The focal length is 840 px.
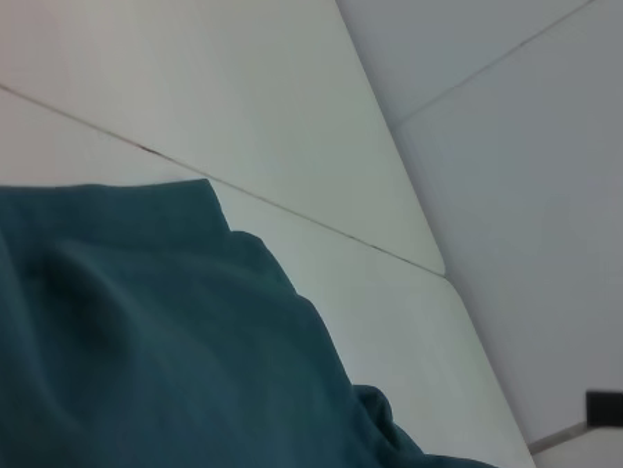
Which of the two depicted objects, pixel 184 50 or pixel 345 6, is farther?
pixel 345 6

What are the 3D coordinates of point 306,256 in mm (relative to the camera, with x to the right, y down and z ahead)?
(-3, 16, 593)

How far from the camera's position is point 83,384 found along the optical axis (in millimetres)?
332

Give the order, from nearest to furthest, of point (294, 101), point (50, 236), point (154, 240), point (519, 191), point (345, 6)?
point (50, 236) < point (154, 240) < point (294, 101) < point (519, 191) < point (345, 6)

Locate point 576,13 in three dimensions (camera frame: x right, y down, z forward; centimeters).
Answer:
(26.2, -21.8, 84.4)

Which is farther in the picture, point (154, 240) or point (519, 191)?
point (519, 191)

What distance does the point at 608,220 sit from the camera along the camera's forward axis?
80.0cm

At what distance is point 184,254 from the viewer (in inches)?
17.48

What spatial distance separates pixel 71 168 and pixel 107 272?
65 mm

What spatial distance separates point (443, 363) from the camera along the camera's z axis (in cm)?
72.4

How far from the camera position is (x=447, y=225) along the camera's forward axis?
2.928ft

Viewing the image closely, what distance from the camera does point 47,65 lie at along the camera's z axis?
44.1cm

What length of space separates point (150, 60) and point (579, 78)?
1.546ft

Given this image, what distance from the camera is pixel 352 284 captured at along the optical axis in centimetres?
64.0

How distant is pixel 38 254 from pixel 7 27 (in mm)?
137

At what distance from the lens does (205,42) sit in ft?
2.069

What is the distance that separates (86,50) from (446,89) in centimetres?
51.7

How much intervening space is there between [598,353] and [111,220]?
0.535 metres

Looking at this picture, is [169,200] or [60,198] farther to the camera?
[169,200]

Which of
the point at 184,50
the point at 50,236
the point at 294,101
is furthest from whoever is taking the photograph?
the point at 294,101

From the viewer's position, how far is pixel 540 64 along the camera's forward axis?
859 mm

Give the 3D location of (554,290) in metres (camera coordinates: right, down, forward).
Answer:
(0.236, 0.055, 0.820)

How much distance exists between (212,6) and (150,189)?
0.873ft
